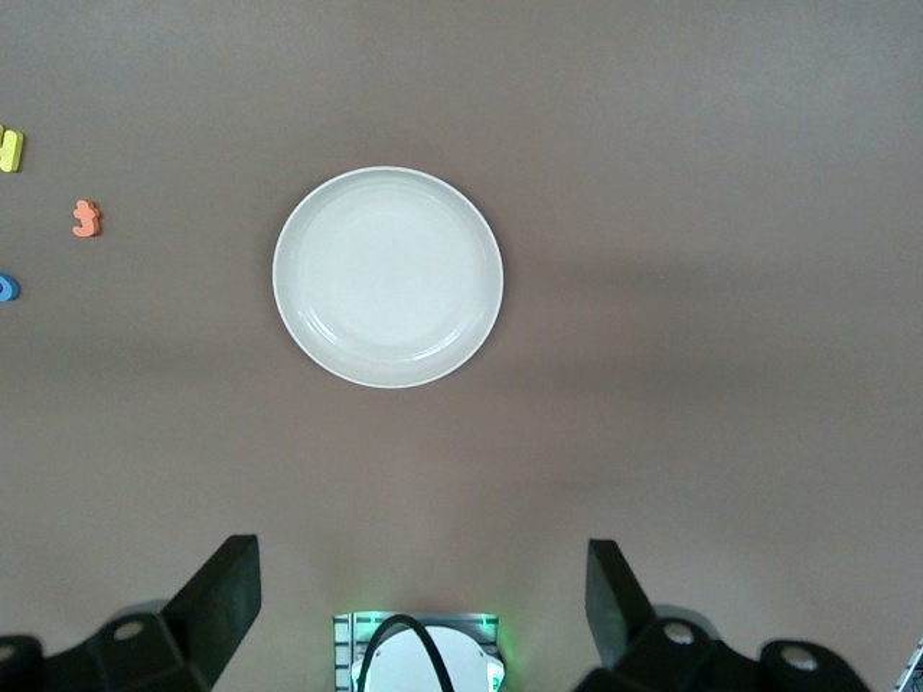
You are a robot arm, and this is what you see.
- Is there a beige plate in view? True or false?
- True.
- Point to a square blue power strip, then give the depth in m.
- The camera can't see the square blue power strip from here.
